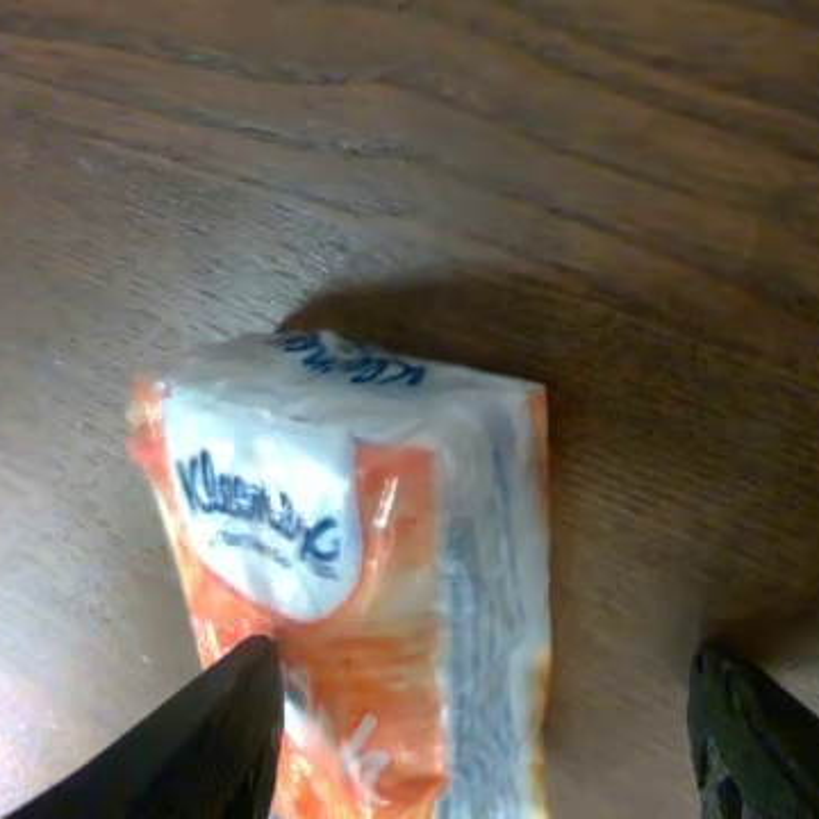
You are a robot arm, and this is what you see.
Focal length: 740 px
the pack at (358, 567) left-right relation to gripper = Left
